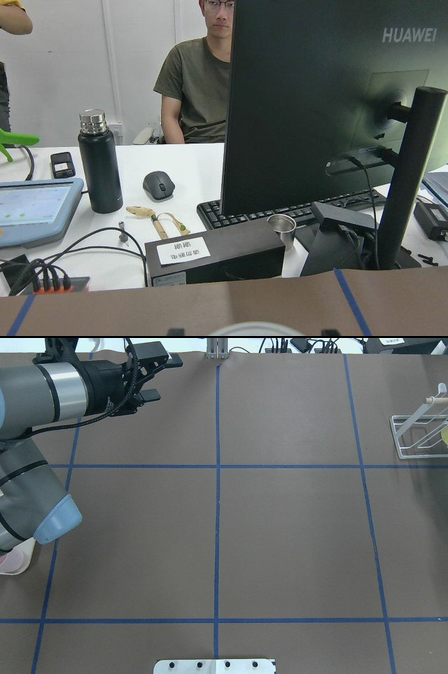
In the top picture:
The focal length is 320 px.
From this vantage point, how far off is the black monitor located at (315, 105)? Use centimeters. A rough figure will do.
roughly 45 cm
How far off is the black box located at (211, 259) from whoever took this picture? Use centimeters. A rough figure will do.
roughly 52 cm
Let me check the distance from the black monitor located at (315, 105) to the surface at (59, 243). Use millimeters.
roughly 546 mm
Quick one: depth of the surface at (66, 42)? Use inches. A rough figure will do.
roughly 78 in
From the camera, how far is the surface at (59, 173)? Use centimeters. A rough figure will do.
roughly 86 cm
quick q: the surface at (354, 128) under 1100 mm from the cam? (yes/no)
yes
